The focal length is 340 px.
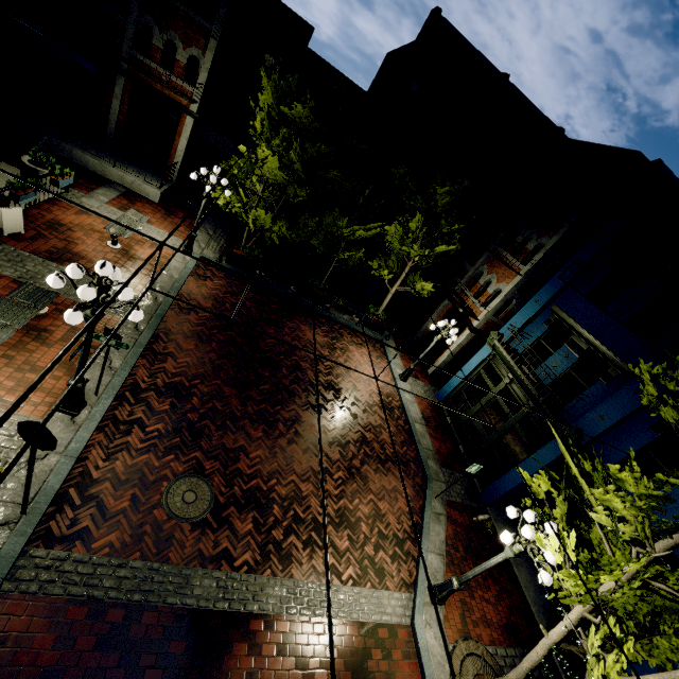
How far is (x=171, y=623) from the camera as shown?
220 inches

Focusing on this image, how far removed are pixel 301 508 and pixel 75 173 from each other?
52.8 ft

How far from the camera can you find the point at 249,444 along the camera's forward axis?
354 inches

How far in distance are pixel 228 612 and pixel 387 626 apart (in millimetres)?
3556

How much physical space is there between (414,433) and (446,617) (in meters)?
5.82

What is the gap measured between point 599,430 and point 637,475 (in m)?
6.37

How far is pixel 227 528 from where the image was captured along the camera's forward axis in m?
7.14

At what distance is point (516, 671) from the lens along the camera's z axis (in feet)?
22.3

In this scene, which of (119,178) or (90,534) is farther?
(119,178)

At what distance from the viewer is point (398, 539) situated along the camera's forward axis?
923cm

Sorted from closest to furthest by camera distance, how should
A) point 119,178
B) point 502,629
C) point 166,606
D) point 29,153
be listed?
point 166,606 → point 502,629 → point 29,153 → point 119,178

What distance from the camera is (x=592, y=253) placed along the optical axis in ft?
39.9

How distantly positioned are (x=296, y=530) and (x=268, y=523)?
0.70 meters

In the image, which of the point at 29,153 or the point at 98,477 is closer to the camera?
the point at 98,477

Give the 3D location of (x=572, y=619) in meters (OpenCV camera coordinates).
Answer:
(4.30, 5.17, 6.27)

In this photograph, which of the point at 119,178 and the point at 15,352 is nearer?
the point at 15,352

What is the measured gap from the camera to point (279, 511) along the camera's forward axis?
26.3 ft

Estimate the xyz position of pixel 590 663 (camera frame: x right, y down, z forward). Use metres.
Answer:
(3.75, 4.85, 5.08)

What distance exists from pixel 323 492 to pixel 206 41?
19.3 metres

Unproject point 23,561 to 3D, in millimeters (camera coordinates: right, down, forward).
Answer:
(-4863, 3424, 5230)

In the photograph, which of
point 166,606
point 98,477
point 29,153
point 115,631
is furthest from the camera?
point 29,153

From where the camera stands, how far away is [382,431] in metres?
12.4

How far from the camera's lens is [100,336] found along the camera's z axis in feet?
20.4
